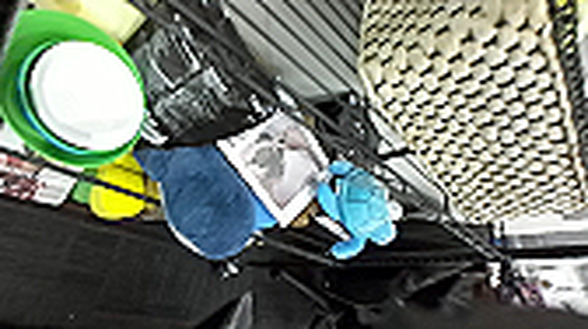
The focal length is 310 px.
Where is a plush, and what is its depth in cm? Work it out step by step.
Pixel: (218, 215)
Endpoints: (162, 150), (242, 248)
Size in pixels = √((242 − 162)² + (248 − 150)²) = 127 px
True size ≈ 23.5 cm
Distance = focal length × true size / size in pixels = 310 × 23.5 / 127 = 57.4 cm
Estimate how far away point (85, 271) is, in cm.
98.1
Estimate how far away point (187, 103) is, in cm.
50.2
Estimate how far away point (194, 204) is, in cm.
54.4
